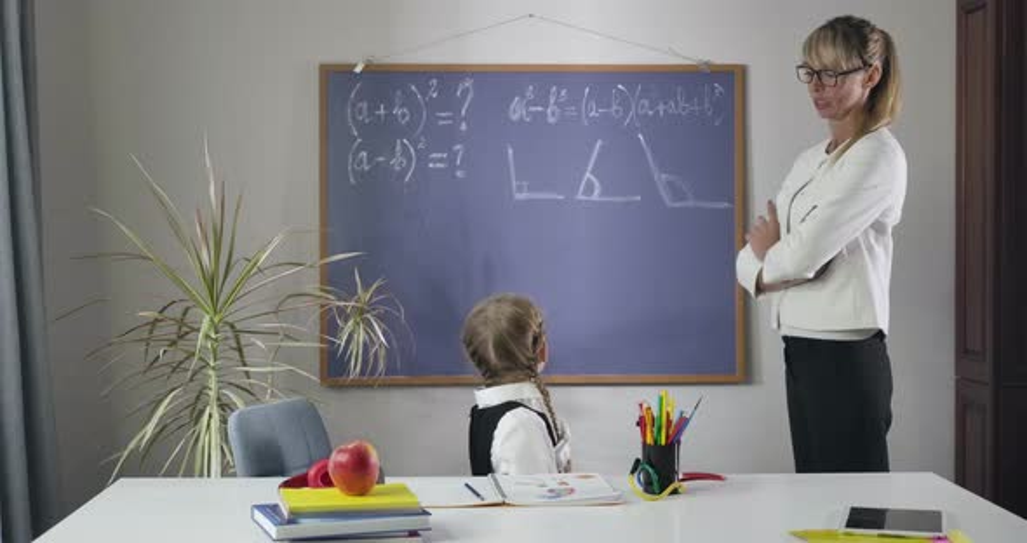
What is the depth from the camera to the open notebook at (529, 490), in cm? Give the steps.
Edges: (414, 492), (617, 488)
True size across the line of sight ≈ 36.2 cm
Size in pixels = √((617 - 414)² + (492 - 488)²) = 203 px
Focal length ≈ 1320 px
Depth = focal length · true size / size in pixels = 1320 · 36.2 / 203 = 235.4 cm
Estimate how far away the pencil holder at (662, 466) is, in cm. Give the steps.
Edges: (658, 445), (658, 494)
True size across the line of sight ≈ 8.8 cm
Size in pixels = 494 - 445 = 49 px
Depth = focal length · true size / size in pixels = 1320 · 8.8 / 49 = 237.1 cm
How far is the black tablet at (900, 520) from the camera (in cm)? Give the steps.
Edges: (844, 520), (945, 524)
True size across the line of sight ≈ 16.0 cm
Size in pixels = √((945 - 844)² + (524 - 520)²) = 101 px
Depth = focal length · true size / size in pixels = 1320 · 16.0 / 101 = 209.1 cm
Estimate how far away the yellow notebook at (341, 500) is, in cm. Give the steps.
Edges: (279, 501), (417, 496)
True size across the line of sight ≈ 21.5 cm
Size in pixels = √((417 - 279)² + (501 - 496)²) = 138 px
Depth = focal length · true size / size in pixels = 1320 · 21.5 / 138 = 205.7 cm
